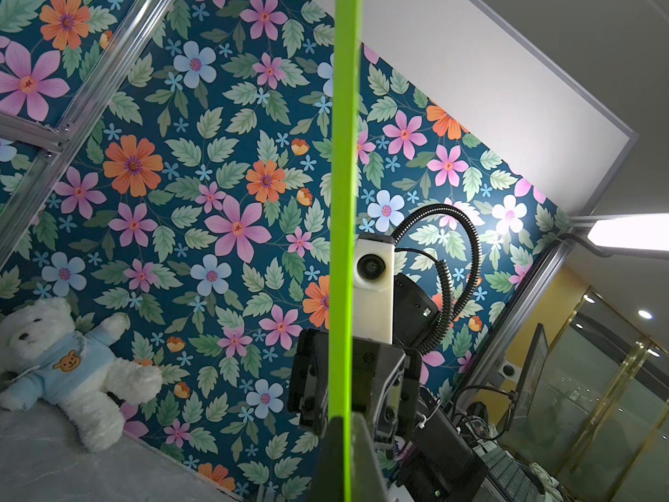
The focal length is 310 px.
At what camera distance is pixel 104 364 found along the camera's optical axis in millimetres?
673

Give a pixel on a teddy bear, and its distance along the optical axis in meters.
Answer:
[60,359], 0.628 meters

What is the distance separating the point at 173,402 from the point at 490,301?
2.588 ft

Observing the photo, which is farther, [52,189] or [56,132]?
[52,189]

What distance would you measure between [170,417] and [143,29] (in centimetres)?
79.3

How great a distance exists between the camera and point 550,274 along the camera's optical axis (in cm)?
72.7

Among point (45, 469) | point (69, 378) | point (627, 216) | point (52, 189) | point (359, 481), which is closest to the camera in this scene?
point (359, 481)

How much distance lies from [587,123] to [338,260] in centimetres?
95.9

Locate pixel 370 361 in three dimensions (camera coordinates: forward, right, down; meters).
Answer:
(0.228, 0.026, 0.076)

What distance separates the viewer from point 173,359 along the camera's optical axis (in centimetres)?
73.8

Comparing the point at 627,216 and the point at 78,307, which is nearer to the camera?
the point at 627,216

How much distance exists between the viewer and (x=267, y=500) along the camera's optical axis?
29.28 inches

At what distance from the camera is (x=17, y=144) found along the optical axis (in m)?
0.61

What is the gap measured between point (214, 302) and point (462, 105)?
2.349ft

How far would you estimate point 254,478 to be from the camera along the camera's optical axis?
77.2cm

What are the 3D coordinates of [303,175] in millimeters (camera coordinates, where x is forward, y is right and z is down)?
(706, -68, -159)

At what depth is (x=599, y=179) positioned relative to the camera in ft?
2.44

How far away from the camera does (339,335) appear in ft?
0.26
